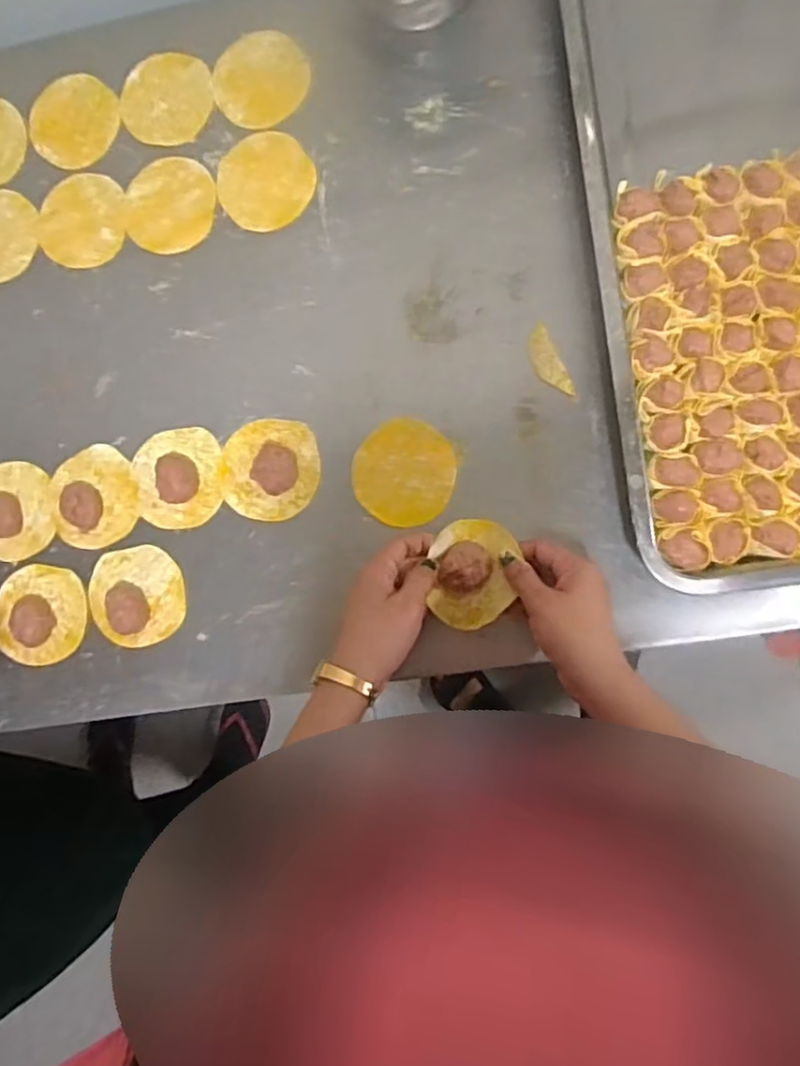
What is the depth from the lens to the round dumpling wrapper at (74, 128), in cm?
60.0
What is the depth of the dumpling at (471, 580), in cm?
50.4
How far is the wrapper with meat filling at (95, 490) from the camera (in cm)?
56.2
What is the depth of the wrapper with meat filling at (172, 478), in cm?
55.4
